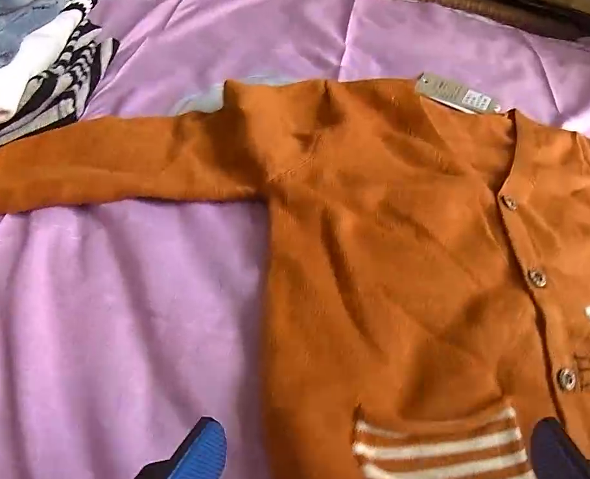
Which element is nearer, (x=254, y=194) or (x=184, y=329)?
(x=184, y=329)

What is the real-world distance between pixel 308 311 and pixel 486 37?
1.566ft

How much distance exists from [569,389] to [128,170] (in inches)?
11.96

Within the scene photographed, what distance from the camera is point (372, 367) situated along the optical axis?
6.61 inches

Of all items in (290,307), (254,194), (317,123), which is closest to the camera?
(290,307)

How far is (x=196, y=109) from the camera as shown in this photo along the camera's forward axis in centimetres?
32.5

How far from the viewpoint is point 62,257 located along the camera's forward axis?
21.7 cm

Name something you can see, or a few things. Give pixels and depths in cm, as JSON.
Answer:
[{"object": "purple cover", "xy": [59, 310], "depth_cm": 19.4}]

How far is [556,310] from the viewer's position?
19.0 centimetres

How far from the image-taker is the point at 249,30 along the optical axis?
439mm

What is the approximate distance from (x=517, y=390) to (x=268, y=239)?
0.16m

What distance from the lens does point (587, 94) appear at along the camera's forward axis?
405 millimetres

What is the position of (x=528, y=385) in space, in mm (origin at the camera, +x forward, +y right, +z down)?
(163, 115, 71)

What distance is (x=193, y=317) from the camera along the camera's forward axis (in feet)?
0.63

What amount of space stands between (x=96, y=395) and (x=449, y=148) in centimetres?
28.3

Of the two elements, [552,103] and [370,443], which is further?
[552,103]

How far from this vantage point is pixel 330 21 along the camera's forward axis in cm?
44.3

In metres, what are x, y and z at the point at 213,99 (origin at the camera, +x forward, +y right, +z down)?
(0.336, -0.076, -0.125)
